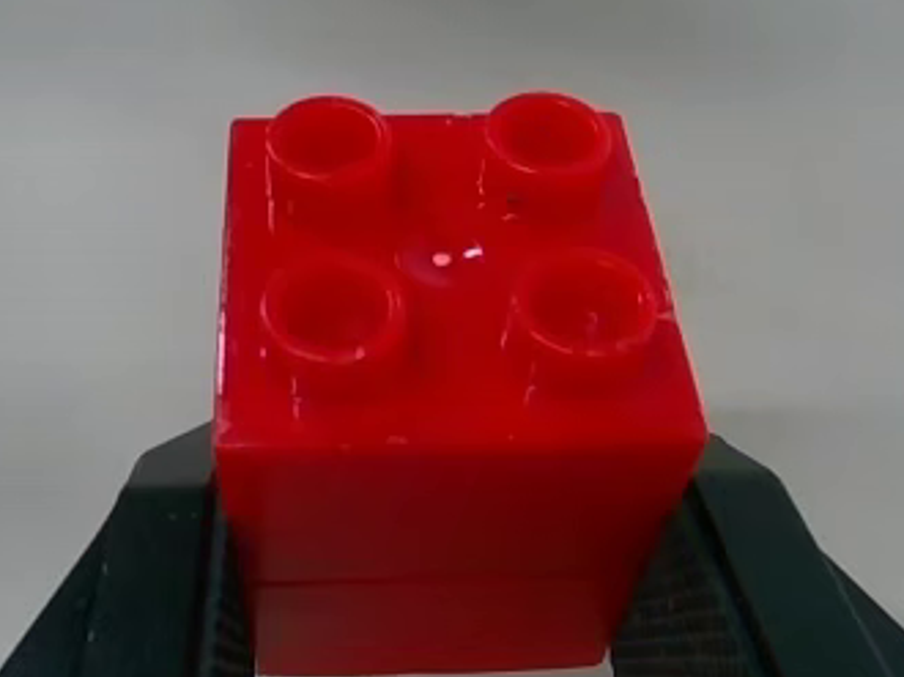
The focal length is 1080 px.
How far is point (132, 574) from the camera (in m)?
0.070
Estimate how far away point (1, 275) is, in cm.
16.1
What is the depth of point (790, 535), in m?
0.071
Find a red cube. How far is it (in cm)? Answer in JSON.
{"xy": [461, 431], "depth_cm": 6.9}
